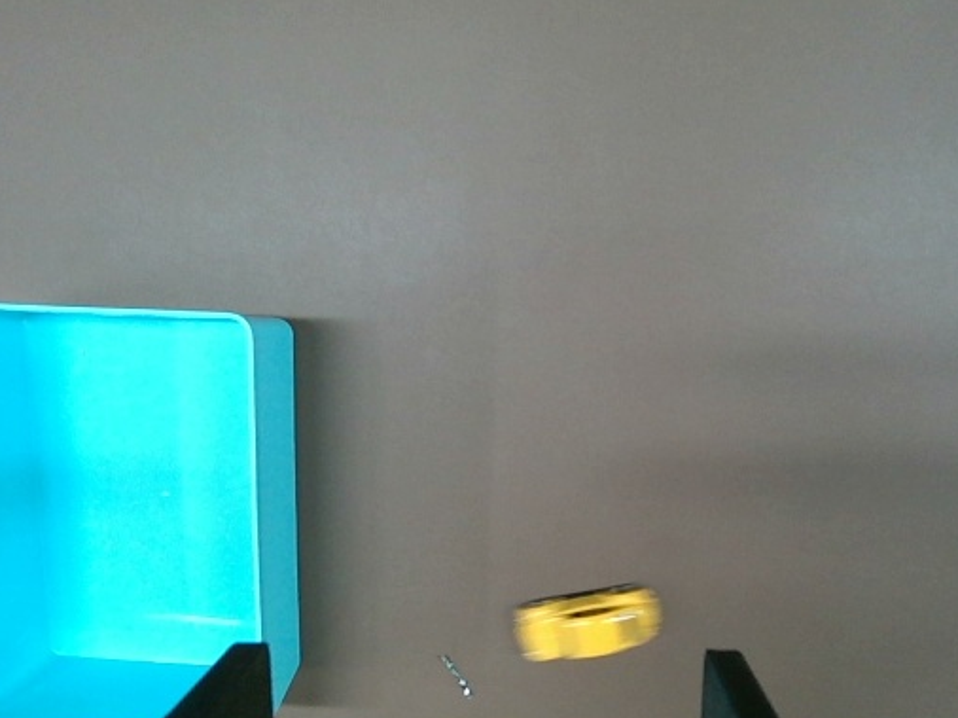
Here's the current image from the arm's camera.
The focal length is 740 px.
- Direction in the image for moving the car to the bin @ x=275, y=501? Select up or down.
[a] up [b] down
- [a]
- Taking the car as reference, does the bin @ x=275, y=501 lie to the right or left of it in the picture?
[a] right [b] left
- [b]
- Say the robot moves its gripper 30 cm forward in the direction it's pointing. Would the fingertips end up short of where they'd be level with the bin @ x=275, y=501?
[a] No [b] Yes
- [b]
